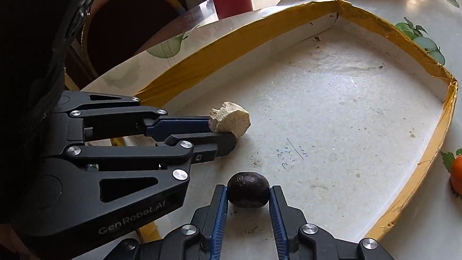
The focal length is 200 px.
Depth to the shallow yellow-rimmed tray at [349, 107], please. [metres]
0.16m
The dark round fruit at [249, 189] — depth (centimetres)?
11cm
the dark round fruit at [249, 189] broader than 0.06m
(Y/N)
N
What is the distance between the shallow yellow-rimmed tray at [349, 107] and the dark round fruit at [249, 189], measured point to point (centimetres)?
12cm
